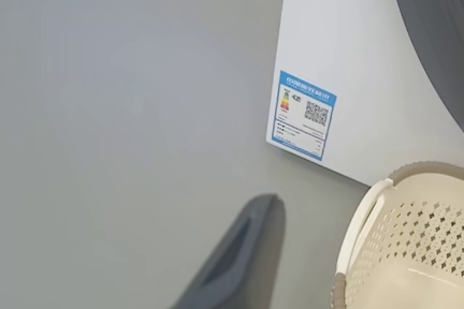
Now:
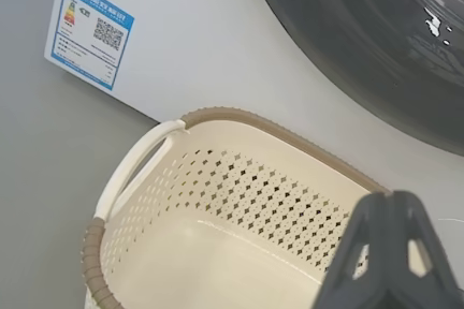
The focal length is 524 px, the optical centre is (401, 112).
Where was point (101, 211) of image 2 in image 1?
[341, 267]
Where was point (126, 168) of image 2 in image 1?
[356, 226]
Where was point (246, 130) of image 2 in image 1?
[442, 179]
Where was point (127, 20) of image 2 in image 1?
[330, 99]
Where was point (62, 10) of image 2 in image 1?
[279, 99]
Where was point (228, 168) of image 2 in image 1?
[429, 217]
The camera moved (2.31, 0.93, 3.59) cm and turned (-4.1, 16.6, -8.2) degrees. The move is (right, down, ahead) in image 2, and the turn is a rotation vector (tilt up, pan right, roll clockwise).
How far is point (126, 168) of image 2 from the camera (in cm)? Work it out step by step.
Same point in image 1: (356, 226)
Lens distortion: small
Without the rotation = (356, 226) rotated by (4.1, -16.6, 8.2) degrees = (182, 175)
Parallax in x = 182 - 126 = 56 px
Pixels from centre = 182 - 401 = -219 px
Depth = (focal length × move right - pixels from centre × move ahead) / parallax = (524 × 2.31 - (-219) × 3.59) / 56 = (1210.44 - (-786.21)) / 56 = 1996.65 / 56 = 35.7 cm
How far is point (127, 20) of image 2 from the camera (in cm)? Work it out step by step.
Same point in image 1: (330, 99)
Lens distortion: small
Without the rotation = (330, 99) rotated by (4.1, -16.6, 8.2) degrees = (170, 36)
Parallax in x = 170 - 127 = 43 px
Pixels from centre = 170 - 401 = -231 px
Depth = (focal length × move right - pixels from centre × move ahead) / parallax = (524 × 2.31 - (-231) × 3.59) / 43 = (1210.44 - (-829.29)) / 43 = 2039.73 / 43 = 47.4 cm
